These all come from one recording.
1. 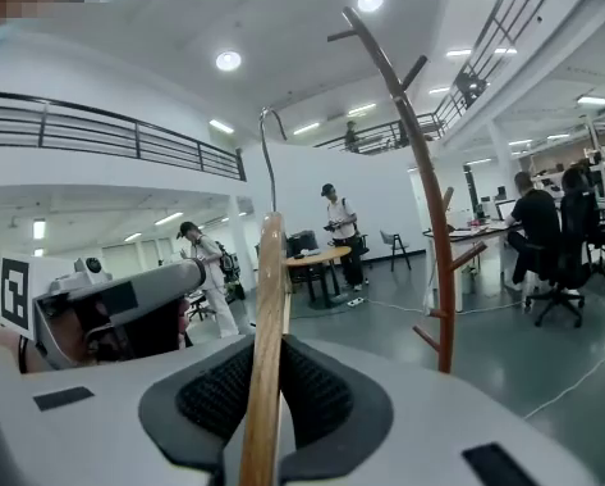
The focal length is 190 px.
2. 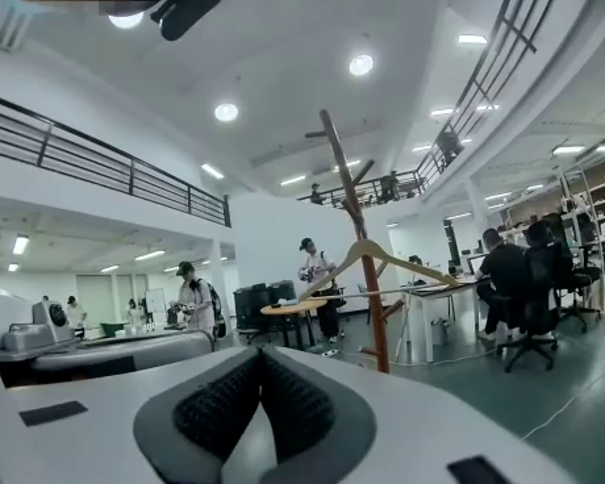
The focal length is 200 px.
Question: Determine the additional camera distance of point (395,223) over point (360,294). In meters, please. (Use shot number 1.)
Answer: 1.32 metres

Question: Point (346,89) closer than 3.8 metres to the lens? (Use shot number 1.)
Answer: no

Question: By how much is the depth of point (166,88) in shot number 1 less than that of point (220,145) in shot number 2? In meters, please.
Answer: 3.01 metres

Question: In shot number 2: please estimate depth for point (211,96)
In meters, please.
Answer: 4.43 metres

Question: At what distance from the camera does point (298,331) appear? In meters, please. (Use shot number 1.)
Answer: 2.36 metres

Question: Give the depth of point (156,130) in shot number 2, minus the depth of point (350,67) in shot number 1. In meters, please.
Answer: -1.48 metres

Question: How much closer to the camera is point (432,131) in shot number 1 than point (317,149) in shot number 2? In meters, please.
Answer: 2.68 metres

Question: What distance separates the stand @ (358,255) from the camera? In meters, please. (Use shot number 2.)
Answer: 0.58 metres

